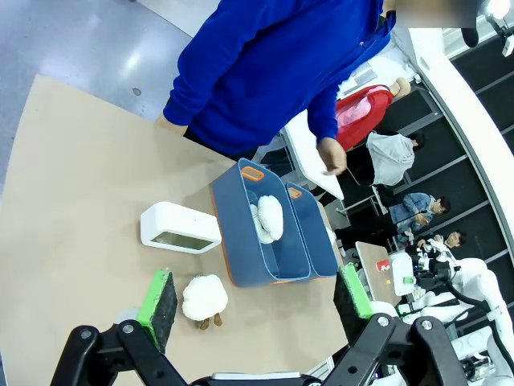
Input: The baskets at (240, 234) and the clock at (178, 227): which of them is farther from the lens? Format: JSON
Output: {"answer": "baskets"}
Input: how big is the clock at (178, 227) lengthwise
Report lengths in cm. Format: JSON
Output: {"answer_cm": 13.8}
